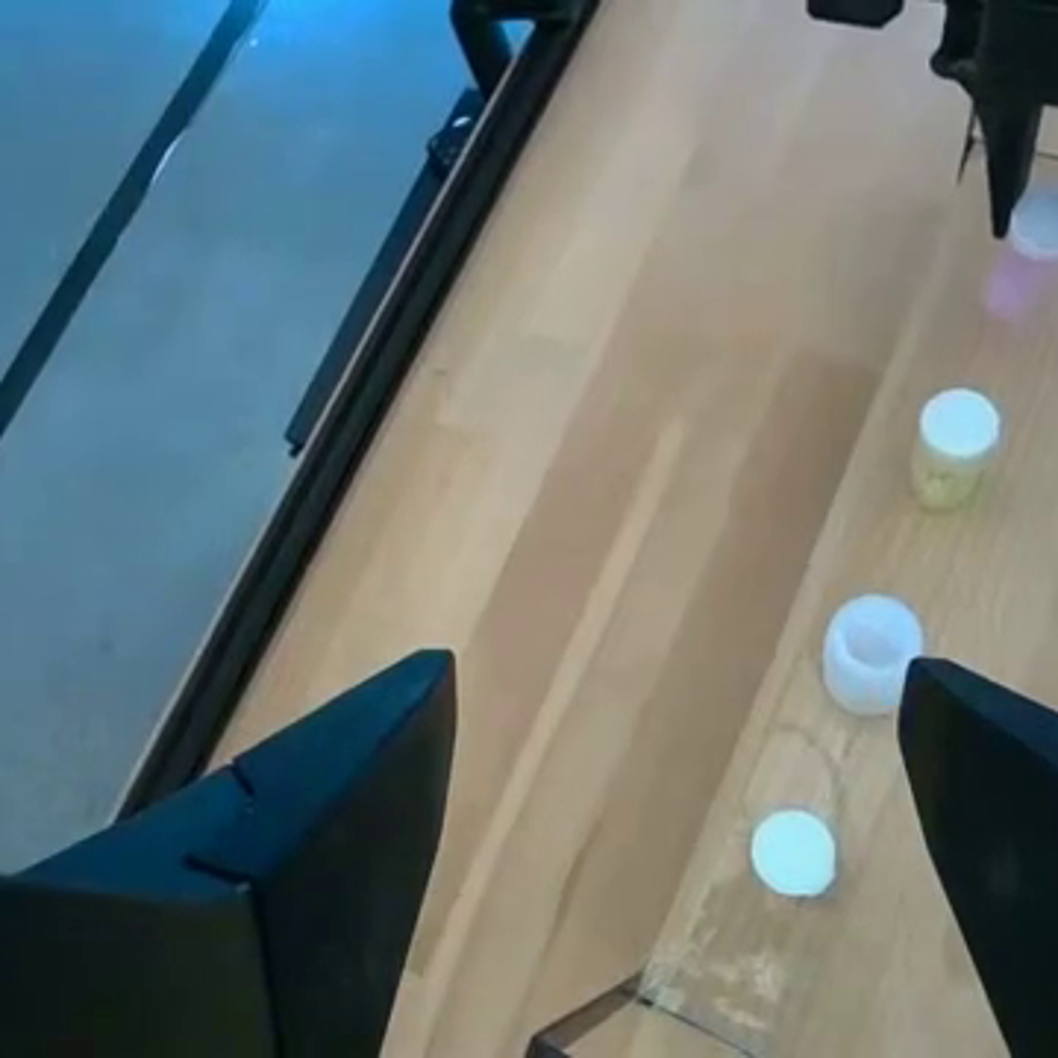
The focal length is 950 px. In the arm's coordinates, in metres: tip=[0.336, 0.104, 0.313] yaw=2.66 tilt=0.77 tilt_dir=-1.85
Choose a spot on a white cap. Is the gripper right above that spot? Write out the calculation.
White cap: at (794, 841)
Spot straight below the gripper: (758, 857)
Error right in the image ≈ 0.012 m
Error up in the image ≈ 0.005 m
Image right, in the arm's axes = (cos(yaw), sin(yaw)) = (cos(2.66), sin(2.66)) = (-0.886, 0.463)
Image up, in the arm's axes = (-sin(yaw), cos(yaw)) = (-0.463, -0.886)
Move = error right × image right + error up × image up = 0.012 × (-0.886, 0.463) + 0.005 × (-0.463, -0.886) = (-0.013, 0.001) m
Target = tip + move = (0.336, 0.104) + (-0.013, 0.001) = (0.323, 0.105) m
Length of the move = √((-0.013)² + 0.001²) = 0.013 m
Lined up (within 0.02 m)? 0.013 < 0.02, so yes
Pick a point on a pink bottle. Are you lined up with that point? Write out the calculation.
Pink bottle: at (1047, 216)
Spot straight below the gripper: (758, 857)
Error right in the image ≈ 0.120 m
Error up in the image ≈ 0.219 m
Image right, in the arm's axes = (cos(yaw), sin(yaw)) = (cos(2.66), sin(2.66)) = (-0.886, 0.463)
Image up, in the arm's axes = (-sin(yaw), cos(yaw)) = (-0.463, -0.886)
Move = error right × image right + error up × image up = 0.120 × (-0.886, 0.463) + 0.219 × (-0.463, -0.886) = (-0.208, -0.138) m
Target = tip + move = (0.336, 0.104) + (-0.208, -0.138) = (0.128, -0.034) m
Length of the move = √((-0.208)² + (-0.138)²) = 0.250 m
Lined up (within 0.02 m)? 0.250 ≥ 0.02, so no
